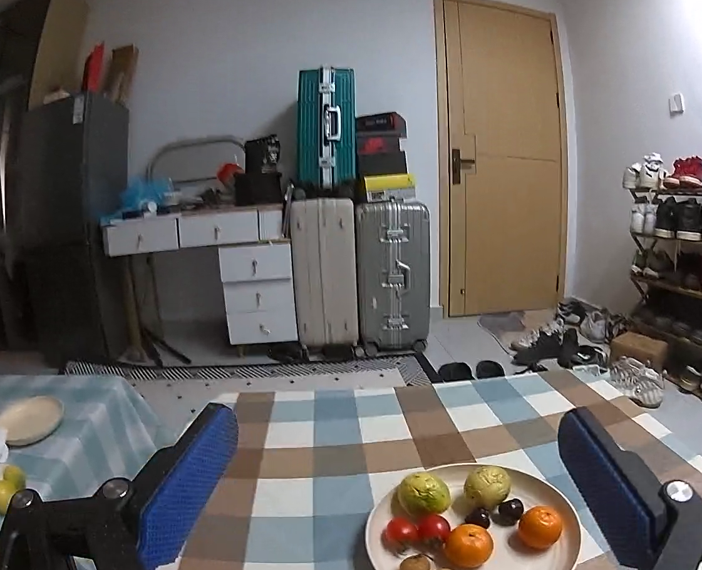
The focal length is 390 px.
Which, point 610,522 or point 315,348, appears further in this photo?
point 315,348

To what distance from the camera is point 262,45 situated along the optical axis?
7.802 ft

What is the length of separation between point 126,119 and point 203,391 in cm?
197.1

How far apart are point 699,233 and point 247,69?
2.945 metres

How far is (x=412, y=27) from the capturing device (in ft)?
8.018

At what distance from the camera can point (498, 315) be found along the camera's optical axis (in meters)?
2.795

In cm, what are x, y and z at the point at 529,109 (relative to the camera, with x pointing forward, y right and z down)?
(262.9, 139.1, -143.2)

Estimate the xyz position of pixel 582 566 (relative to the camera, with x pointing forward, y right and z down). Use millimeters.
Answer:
(264, 229, 294)

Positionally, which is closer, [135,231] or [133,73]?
[135,231]

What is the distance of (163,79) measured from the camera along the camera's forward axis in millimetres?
2342

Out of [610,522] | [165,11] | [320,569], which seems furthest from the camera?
[165,11]

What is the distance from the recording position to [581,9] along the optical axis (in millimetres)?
2245

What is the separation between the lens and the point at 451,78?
254.0cm

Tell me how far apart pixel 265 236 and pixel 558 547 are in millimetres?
1870

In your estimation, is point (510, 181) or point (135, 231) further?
point (510, 181)

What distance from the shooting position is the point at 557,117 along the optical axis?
265.5 centimetres

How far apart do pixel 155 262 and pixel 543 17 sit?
3.722 metres

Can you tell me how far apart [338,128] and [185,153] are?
1090mm

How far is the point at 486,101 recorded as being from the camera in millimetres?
2591

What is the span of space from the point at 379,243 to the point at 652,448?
1.651 m

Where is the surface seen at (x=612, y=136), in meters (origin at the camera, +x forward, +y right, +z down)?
(2.243, 1.919, -1.146)

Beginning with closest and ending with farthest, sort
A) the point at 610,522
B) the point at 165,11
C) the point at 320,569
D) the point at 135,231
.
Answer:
the point at 610,522 → the point at 320,569 → the point at 135,231 → the point at 165,11

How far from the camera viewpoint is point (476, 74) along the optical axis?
2.546 m
